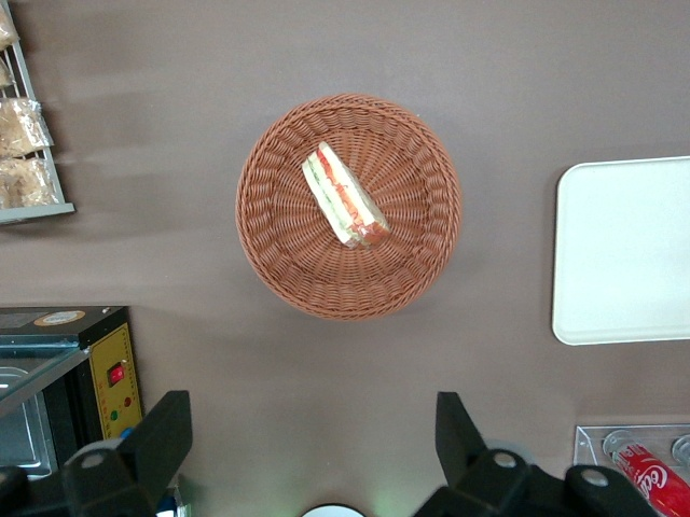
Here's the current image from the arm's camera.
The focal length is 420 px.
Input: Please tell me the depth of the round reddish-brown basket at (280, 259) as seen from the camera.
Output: 23.4 inches
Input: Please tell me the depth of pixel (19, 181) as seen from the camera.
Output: 21.8 inches
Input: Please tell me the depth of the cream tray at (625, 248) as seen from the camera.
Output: 23.4 inches
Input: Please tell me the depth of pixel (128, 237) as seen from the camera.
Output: 24.3 inches
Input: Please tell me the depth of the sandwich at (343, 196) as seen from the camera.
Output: 19.4 inches
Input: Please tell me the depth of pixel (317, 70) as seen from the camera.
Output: 22.0 inches
